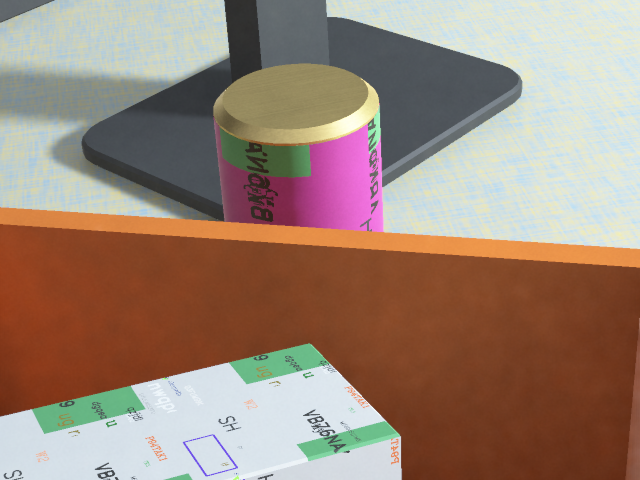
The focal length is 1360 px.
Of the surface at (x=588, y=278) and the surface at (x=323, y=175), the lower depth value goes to the surface at (x=588, y=278).
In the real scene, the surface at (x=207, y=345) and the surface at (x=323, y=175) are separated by 8.5 cm, point to point.
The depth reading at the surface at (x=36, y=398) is 51.3 cm.
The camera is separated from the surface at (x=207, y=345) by 48.2 cm.
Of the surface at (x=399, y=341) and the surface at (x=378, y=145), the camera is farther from the surface at (x=378, y=145).
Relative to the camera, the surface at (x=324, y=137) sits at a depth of 51.5 cm.
